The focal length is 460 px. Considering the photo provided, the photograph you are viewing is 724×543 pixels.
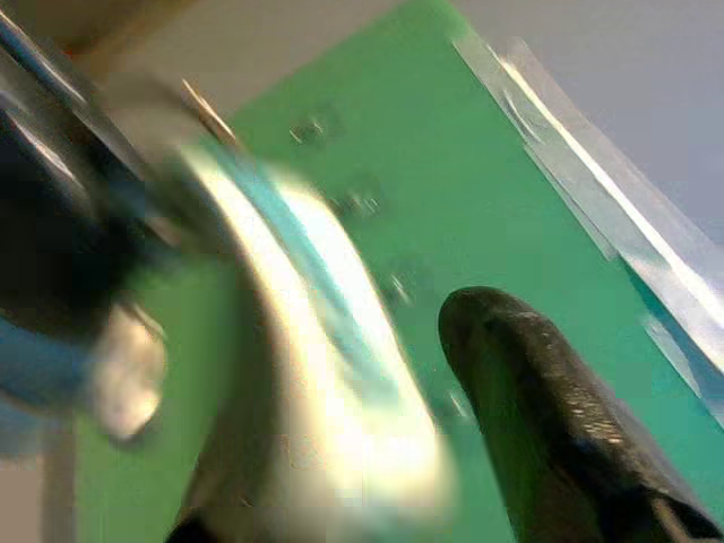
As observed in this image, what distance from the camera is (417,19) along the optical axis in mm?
512

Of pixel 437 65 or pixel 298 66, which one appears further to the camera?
pixel 298 66

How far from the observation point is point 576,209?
343mm

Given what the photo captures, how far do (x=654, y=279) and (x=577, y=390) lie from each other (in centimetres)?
29.0

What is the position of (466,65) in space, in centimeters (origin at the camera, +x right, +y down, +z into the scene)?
(10.4, -20.1, 45.4)

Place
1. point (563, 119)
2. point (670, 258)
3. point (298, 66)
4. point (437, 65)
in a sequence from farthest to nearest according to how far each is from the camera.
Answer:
point (298, 66) → point (437, 65) → point (563, 119) → point (670, 258)

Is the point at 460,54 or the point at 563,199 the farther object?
the point at 460,54

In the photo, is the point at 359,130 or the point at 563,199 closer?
the point at 563,199

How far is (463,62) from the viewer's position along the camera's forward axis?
45.7 centimetres

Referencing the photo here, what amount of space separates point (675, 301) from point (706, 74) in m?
0.20

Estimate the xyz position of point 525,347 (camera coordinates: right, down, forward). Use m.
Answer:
(0.025, 0.012, 0.071)

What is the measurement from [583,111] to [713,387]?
235mm

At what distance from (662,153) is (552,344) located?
0.35 metres

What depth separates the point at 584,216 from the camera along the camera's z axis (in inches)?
13.30

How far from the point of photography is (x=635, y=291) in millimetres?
302

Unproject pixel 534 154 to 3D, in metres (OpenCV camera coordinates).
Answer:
(0.143, -0.093, 0.378)

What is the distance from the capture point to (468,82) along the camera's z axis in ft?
1.45

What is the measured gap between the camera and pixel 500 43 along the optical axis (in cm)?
45.4

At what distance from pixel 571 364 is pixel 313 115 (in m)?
0.48

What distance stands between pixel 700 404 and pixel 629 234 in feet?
0.38

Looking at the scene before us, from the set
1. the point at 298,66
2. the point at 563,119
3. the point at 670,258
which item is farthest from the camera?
the point at 298,66

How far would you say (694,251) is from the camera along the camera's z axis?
302 mm

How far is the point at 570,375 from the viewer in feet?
0.21
